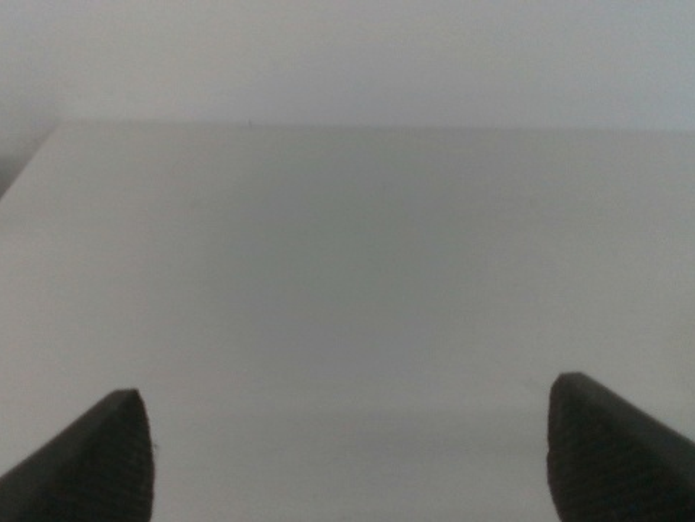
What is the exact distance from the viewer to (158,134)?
2.068 ft

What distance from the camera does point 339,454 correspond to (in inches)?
12.30

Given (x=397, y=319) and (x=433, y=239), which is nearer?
(x=397, y=319)

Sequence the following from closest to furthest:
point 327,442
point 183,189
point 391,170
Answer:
point 327,442
point 183,189
point 391,170

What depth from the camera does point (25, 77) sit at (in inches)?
24.08

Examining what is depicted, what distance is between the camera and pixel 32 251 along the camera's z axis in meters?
0.444

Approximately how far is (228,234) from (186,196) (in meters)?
0.071

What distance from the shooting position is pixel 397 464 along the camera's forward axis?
308 mm

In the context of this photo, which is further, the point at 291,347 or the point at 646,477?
the point at 291,347

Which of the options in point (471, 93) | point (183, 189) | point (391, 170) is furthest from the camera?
point (471, 93)

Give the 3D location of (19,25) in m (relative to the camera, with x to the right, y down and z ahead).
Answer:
(-0.295, -0.212, 0.587)

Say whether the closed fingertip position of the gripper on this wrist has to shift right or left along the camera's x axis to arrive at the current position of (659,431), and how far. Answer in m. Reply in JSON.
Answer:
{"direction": "right", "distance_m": 0.043}

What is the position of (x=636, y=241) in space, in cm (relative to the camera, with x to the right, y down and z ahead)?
(21.7, -1.5, 50.1)

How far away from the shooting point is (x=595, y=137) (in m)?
0.674

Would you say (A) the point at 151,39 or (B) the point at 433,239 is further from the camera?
(A) the point at 151,39

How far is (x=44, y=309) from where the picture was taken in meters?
0.392

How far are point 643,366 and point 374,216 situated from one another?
21.8 cm

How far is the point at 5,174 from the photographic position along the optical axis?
66.1cm

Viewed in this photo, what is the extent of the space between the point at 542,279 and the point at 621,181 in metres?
0.197

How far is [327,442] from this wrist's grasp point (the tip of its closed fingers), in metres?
0.207

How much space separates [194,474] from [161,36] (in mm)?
436

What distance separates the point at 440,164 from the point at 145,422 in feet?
1.677

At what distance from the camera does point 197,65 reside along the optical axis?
0.611 meters

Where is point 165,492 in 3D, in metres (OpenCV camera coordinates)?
(-0.080, 0.102, 0.289)

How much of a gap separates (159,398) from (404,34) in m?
0.411

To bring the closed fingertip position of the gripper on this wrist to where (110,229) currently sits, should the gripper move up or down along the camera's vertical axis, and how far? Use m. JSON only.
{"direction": "up", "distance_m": 0.054}

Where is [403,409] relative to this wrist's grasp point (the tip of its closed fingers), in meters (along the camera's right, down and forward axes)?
(0.027, 0.045, 0.218)
